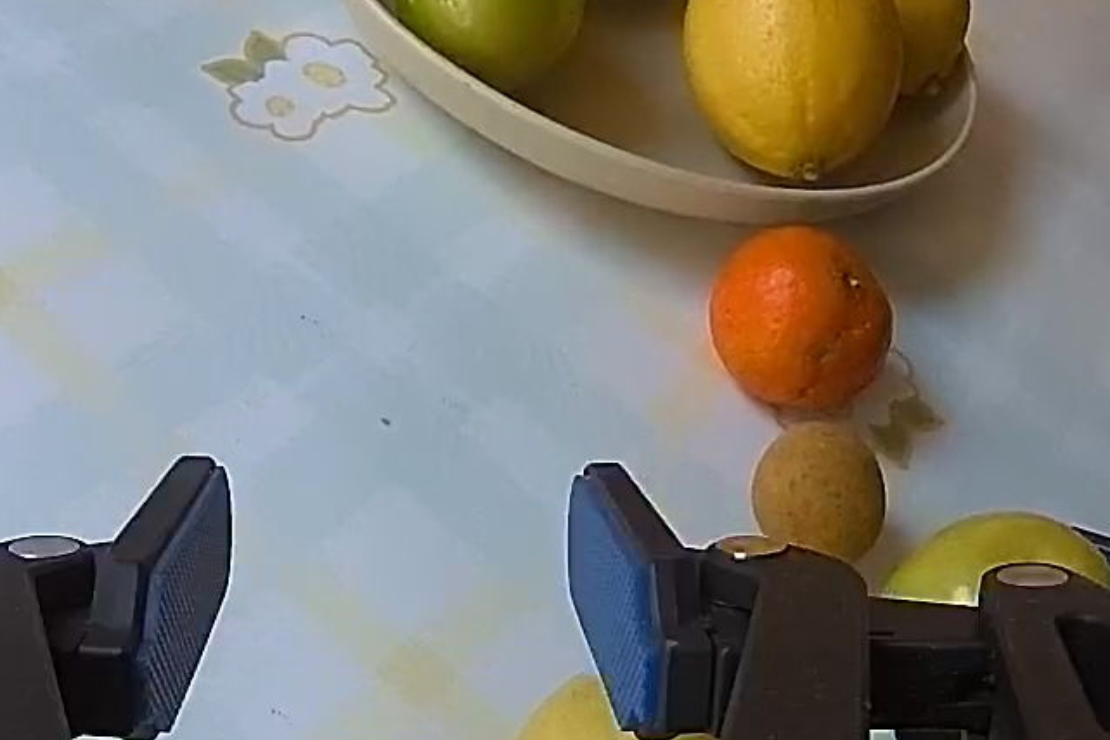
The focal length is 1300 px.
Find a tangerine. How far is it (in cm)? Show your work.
Location: (797, 312)
Opposite edges: (734, 378), (863, 262)
Size in the image = √((863 − 734)² + (378 − 262)²) = 173 px
Physical size ≈ 3.6 cm
Distance = focal length × physical size ÷ size in the image = 1300 × 3.6 ÷ 173 = 27.1 cm
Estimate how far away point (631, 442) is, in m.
0.25
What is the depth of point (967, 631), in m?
0.09
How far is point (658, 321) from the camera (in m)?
0.28
